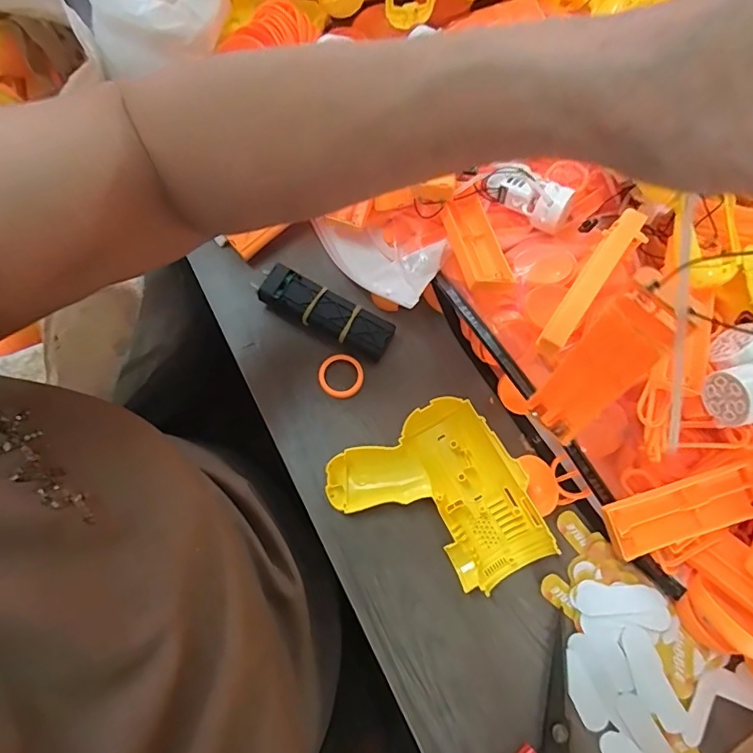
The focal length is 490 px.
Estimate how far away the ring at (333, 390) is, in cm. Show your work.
Endpoints: (317, 376), (364, 376)
True size ≈ 3.8 cm
Size in pixels = 364 - 317 = 47 px
Distance from the camera = focal length * true size / size in pixels = 490 * 3.8 / 47 = 39.6 cm
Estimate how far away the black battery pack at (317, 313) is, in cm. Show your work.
Endpoints: (262, 281), (387, 348)
True size ≈ 11.4 cm
Size in pixels = sqrt((387 - 262)^2 + (348 - 281)^2) = 142 px
Distance from the camera = focal length * true size / size in pixels = 490 * 11.4 / 142 = 39.3 cm
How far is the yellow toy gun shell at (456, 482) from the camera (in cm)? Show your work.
Endpoints: (410, 412), (507, 578)
True size ≈ 13.7 cm
Size in pixels = sqrt((507 - 410)^2 + (578 - 412)^2) = 192 px
Distance from the camera = focal length * true size / size in pixels = 490 * 13.7 / 192 = 35.0 cm
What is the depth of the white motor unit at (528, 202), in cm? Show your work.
Endpoints: (485, 177), (566, 215)
True size ≈ 6.9 cm
Size in pixels = sqrt((566 - 485)^2 + (215 - 177)^2) = 89 px
Distance from the camera = focal length * true size / size in pixels = 490 * 6.9 / 89 = 38.0 cm
